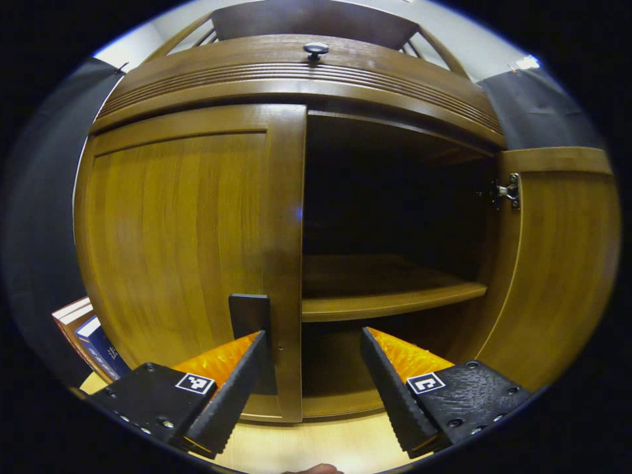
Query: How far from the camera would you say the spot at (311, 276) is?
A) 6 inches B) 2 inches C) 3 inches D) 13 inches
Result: D
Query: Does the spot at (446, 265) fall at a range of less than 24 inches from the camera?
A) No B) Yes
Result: B
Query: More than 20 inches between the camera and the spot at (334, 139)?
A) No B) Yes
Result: A
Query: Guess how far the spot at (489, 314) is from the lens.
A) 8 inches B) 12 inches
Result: A
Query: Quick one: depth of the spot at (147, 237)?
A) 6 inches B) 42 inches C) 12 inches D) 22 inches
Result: A
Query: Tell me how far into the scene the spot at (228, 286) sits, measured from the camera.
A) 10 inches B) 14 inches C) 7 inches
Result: C
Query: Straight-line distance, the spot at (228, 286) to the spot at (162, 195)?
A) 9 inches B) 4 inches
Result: B
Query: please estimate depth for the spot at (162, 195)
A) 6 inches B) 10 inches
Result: A
